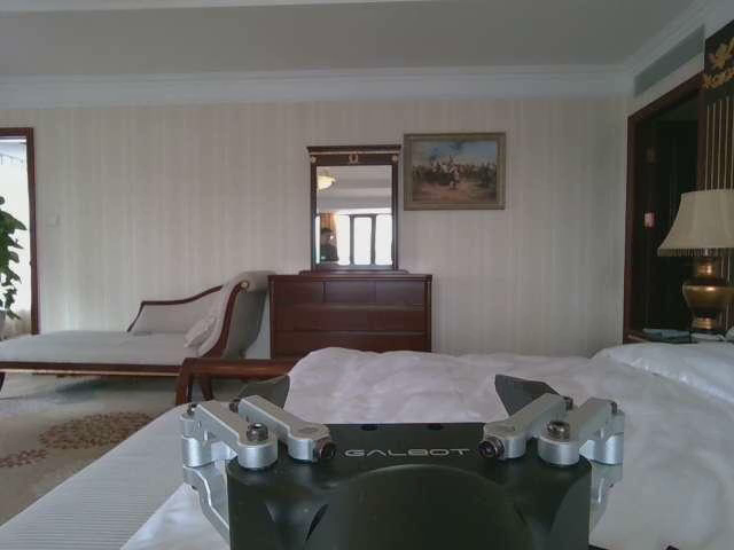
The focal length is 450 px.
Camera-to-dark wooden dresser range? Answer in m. 3.18 metres
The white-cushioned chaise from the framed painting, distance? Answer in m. 2.81 metres
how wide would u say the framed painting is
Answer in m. 0.79 metres
